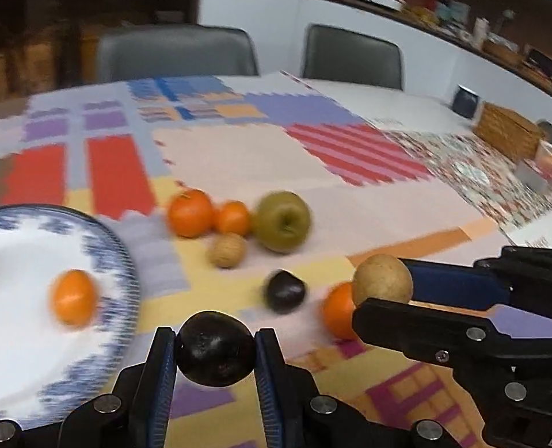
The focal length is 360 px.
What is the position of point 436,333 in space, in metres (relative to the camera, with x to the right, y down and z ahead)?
(0.058, 0.037, 0.112)

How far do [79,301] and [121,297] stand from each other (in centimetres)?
3.2

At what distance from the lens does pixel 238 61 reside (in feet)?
2.482

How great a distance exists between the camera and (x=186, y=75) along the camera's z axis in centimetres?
69.9

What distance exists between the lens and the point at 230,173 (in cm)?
38.0

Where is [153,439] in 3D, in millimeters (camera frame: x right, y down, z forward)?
(-26, 49, 66)

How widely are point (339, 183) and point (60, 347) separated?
334mm

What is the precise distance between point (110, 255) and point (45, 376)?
10.3 cm

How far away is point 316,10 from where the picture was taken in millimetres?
1212

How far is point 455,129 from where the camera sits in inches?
31.42

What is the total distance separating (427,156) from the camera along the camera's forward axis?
0.575 metres

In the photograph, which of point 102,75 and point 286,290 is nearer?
point 286,290

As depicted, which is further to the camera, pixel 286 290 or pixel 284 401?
pixel 286 290

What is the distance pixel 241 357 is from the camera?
11.1 cm

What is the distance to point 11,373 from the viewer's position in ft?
0.495

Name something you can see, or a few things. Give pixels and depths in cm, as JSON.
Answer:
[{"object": "blue-rimmed white plate", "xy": [0, 359], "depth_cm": 15.5}, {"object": "walnut", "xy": [228, 251], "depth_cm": 25.4}, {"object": "dark purple fruit", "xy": [216, 356], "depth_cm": 10.7}, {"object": "patchwork cloth", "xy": [248, 157], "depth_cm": 42.0}, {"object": "orange", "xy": [338, 313], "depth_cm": 22.5}, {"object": "green apple", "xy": [282, 222], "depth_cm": 27.2}]

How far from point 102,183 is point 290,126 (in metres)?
0.306

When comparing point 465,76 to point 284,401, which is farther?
point 465,76
